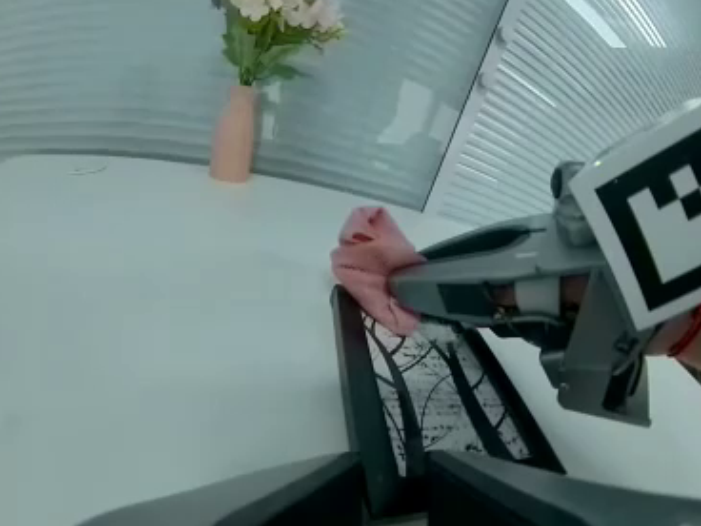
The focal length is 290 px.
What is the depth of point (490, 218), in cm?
61.6
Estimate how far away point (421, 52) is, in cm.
38.2
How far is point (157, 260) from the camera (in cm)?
17.3
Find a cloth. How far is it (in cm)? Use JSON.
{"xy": [370, 262], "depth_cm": 18.6}
